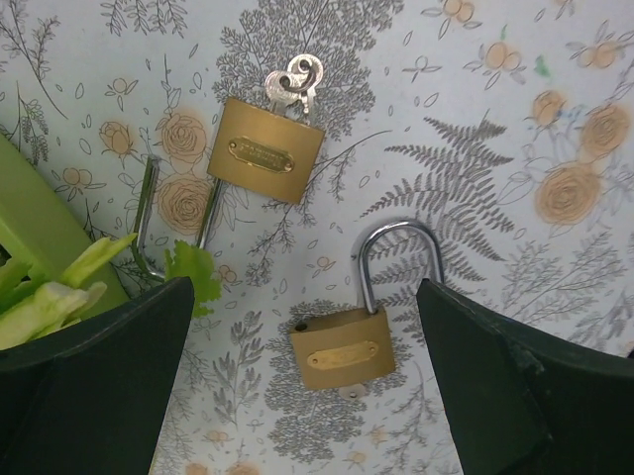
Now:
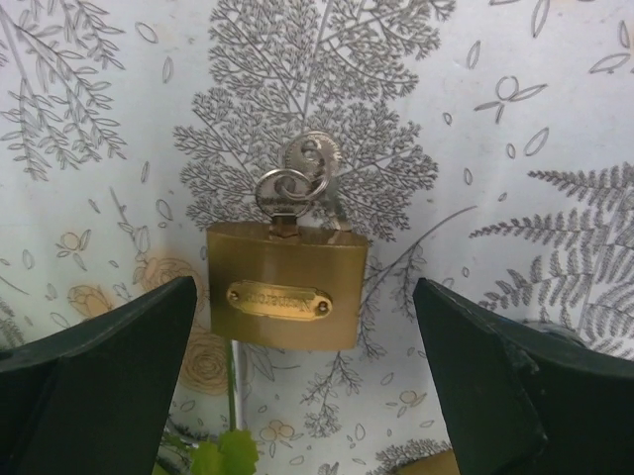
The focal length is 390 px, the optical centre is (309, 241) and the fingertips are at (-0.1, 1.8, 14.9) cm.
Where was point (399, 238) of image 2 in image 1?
[343, 140]
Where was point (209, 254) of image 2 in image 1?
[220, 118]
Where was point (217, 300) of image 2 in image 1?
[219, 147]
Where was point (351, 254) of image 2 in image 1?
[315, 135]
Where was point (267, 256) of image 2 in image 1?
[263, 123]
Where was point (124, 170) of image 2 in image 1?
[179, 45]
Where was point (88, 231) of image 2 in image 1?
[136, 81]
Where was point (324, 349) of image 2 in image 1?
[279, 203]
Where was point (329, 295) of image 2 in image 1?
[293, 159]
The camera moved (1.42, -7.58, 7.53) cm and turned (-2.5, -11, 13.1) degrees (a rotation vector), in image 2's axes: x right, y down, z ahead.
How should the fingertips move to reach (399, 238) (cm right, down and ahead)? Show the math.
Same point in image 1: (343, 140)
Lens distortion: small
Corrected for the turn = (343, 140) rotated by (2.5, 11, -13.1) degrees = (394, 104)
Parallax in y = 104 - 238 = -134 px
Pixels from centre = 104 - 241 = -137 px
Depth = (focal length * move down - pixels from centre * move ahead) / parallax = (390 * (-7.58) - (-137) * 7.53) / (-134) = (-2956.2 - (-1031.61)) / (-134) = -1924.59 / (-134) = 14.4 cm
Right of the camera = (x - centre x) * depth / focal length = (399 - 309) * 14.4 / 390 = 3.3 cm
Down from the camera = (y - centre y) * depth / focal length = (238 - 241) * 14.4 / 390 = -0.1 cm
From the fingertips = (right, down, depth) - fingertips = (3.3, -0.1, 14.4) - (-0.1, 1.8, 14.9) = (3.4, -1.9, -0.5) cm
Between the fingers? maybe
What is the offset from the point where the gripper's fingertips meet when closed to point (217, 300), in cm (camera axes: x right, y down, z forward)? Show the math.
Same point in image 1: (219, 147)
Lens distortion: small
Corrected for the turn = (219, 147) rotated by (2.5, 11, -13.1) degrees = (274, 146)
Parallax in y = 146 - 300 = -154 px
Pixels from centre = 146 - 241 = -95 px
Depth = (focal length * move down - pixels from centre * move ahead) / parallax = (390 * (-7.58) - (-95) * 7.53) / (-154) = (-2956.2 - (-715.35)) / (-154) = -2240.85 / (-154) = 14.6 cm
Right of the camera = (x - centre x) * depth / focal length = (217 - 309) * 14.6 / 390 = -3.4 cm
Down from the camera = (y - centre y) * depth / focal length = (300 - 241) * 14.6 / 390 = 2.2 cm
From the fingertips = (right, down, depth) - fingertips = (-3.4, 2.2, 14.6) - (-0.1, 1.8, 14.9) = (-3.3, 0.4, -0.3) cm
Between the fingers? maybe
